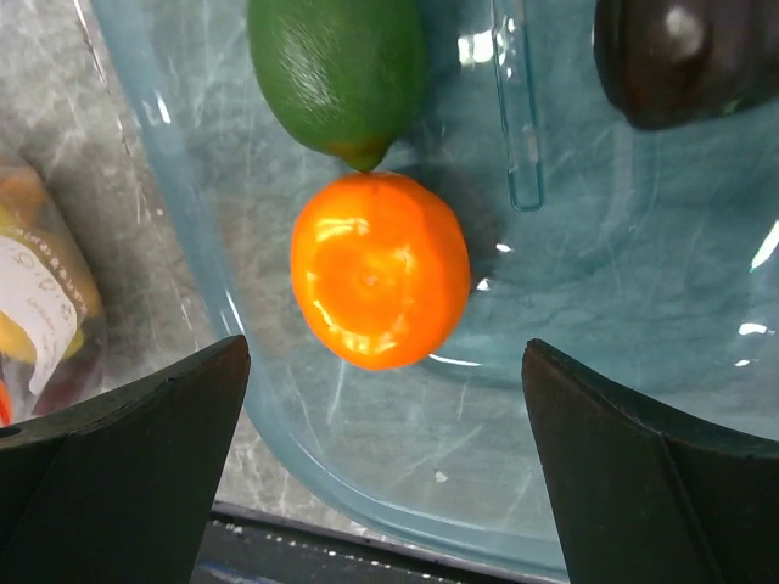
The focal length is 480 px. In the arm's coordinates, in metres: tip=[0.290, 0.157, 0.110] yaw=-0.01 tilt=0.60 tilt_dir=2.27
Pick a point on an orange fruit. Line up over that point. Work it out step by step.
Orange fruit: at (380, 268)
Where the gripper would land: (431, 295)
Gap right in the picture ≈ -0.020 m
Gap up in the picture ≈ 0.009 m
Picture right, in the arm's axes = (cos(yaw), sin(yaw)) = (cos(-0.01), sin(-0.01)) = (1.000, -0.010)
Picture up, in the arm's axes = (-sin(yaw), cos(yaw)) = (0.010, 1.000)
Move = gap right · picture right + gap up · picture up = -0.020 · (1.000, -0.010) + 0.009 · (0.010, 1.000) = (-0.020, 0.009) m
Goal = tip + move = (0.290, 0.157) + (-0.020, 0.009) = (0.270, 0.166) m
Distance to move = √((-0.020)² + 0.009²) = 0.022 m
Lined up already (within 0.02 m)? 0.022 ≥ 0.02, so no
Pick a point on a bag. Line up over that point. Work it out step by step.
Bag: at (52, 315)
Where the gripper would land: (431, 295)
Gap right in the picture ≈ -0.202 m
Gap up in the picture ≈ -0.039 m
Picture right, in the arm's axes = (cos(yaw), sin(yaw)) = (cos(-0.01), sin(-0.01)) = (1.000, -0.010)
Picture up, in the arm's axes = (-sin(yaw), cos(yaw)) = (0.010, 1.000)
Move = gap right · picture right + gap up · picture up = -0.202 · (1.000, -0.010) + (-0.039) · (0.010, 1.000) = (-0.202, -0.037) m
Goal = tip + move = (0.290, 0.157) + (-0.202, -0.037) = (0.088, 0.120) m
Distance to move = √((-0.202)² + (-0.037)²) = 0.205 m
Lined up already (within 0.02 m)? 0.205 ≥ 0.02, so no
